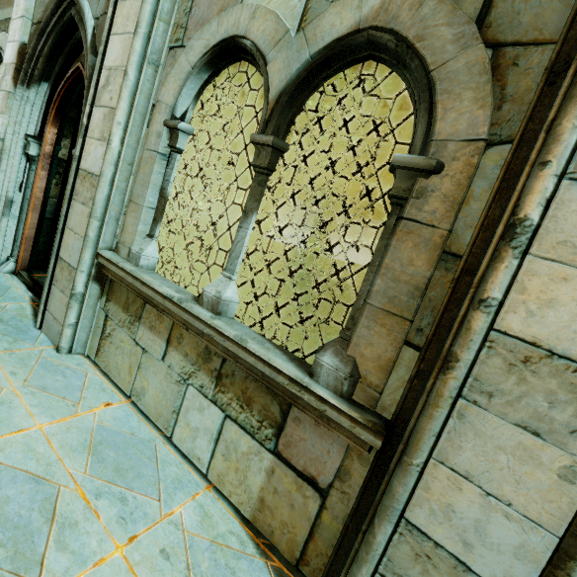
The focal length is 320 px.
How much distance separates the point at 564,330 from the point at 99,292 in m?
3.21

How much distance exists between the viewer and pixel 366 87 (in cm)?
1329

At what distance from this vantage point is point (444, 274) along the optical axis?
56.6 inches

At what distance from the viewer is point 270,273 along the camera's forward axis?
767cm

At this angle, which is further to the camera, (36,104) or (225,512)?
(36,104)

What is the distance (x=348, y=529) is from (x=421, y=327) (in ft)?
3.54

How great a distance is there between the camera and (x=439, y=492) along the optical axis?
50.7 inches

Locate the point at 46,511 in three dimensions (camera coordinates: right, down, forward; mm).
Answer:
(-1241, 1140, 1610)

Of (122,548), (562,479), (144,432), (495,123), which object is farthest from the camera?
(144,432)

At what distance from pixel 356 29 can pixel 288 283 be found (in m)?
5.91

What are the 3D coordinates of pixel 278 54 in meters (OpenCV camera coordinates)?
(-0.07, -1.44, 1.91)

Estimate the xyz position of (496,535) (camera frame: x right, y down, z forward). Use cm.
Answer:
(75, 89, 119)

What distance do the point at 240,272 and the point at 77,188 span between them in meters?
1.94

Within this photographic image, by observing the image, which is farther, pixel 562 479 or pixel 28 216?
pixel 28 216

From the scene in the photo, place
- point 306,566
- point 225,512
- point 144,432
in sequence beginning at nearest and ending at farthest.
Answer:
point 306,566, point 225,512, point 144,432

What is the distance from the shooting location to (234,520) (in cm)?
195

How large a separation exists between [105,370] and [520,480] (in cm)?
295

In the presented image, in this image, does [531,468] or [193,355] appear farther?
[193,355]

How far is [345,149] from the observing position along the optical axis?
15366 millimetres

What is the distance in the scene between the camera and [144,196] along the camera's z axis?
2.56 m

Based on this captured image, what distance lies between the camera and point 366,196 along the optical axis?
14.8m

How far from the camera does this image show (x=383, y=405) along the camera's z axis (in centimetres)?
156

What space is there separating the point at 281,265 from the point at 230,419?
1030 cm
